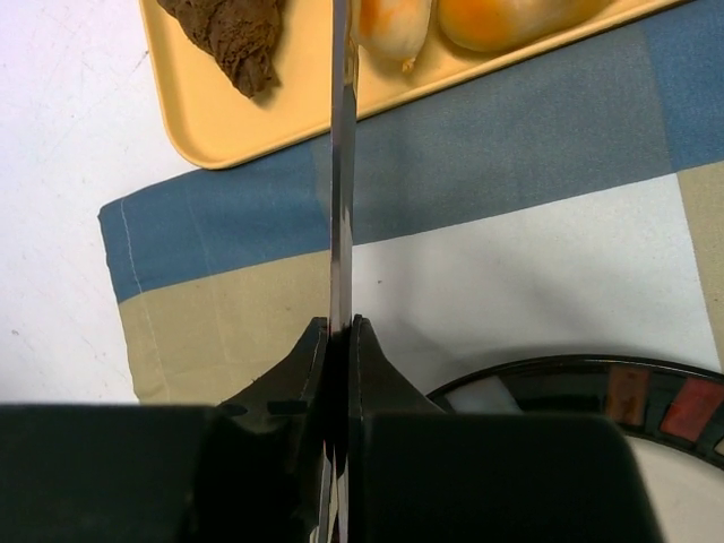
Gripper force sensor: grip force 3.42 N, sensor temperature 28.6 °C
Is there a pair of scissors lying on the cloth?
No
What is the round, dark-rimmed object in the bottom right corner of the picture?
A plate
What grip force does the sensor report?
3.42 N
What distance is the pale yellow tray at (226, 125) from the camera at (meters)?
0.233
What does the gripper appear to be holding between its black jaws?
A thin, shiny metal strip
